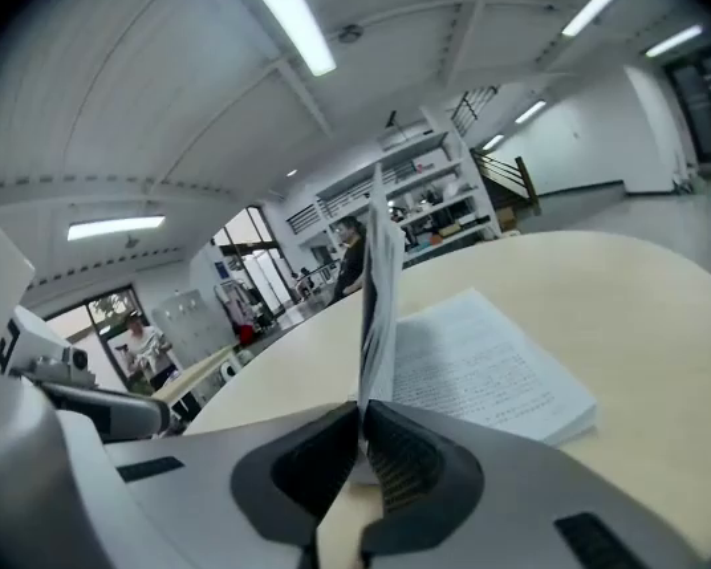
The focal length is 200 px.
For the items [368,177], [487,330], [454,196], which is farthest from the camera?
[368,177]

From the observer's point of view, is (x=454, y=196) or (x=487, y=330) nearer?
(x=487, y=330)

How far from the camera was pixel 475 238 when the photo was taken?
2.408 meters

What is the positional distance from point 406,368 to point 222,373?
3.560m

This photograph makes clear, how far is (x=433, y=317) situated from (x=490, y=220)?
243.9 centimetres

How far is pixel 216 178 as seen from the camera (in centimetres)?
240.9

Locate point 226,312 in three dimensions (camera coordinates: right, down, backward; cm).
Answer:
(-293.6, 58.3, -407.6)

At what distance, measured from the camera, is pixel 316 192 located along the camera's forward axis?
2.368 meters

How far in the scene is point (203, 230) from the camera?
321.7cm

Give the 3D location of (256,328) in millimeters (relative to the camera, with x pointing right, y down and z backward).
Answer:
(-2322, 991, -4348)

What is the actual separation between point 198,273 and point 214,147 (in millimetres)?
2972

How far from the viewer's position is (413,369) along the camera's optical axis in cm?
18.0

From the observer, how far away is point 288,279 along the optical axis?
563.0 centimetres

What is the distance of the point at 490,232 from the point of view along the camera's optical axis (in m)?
2.236

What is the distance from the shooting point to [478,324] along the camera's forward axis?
0.197 metres

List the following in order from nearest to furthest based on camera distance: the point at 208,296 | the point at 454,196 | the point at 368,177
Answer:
the point at 454,196 < the point at 368,177 < the point at 208,296

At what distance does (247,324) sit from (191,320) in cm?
138.2

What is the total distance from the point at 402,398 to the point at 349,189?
9.785ft

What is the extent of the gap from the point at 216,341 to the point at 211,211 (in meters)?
2.280

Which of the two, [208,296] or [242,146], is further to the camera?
[208,296]

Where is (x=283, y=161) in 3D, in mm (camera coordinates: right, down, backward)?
(-1139, -1950, -2835)

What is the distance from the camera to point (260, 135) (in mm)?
2142

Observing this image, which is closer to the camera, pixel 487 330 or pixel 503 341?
pixel 503 341
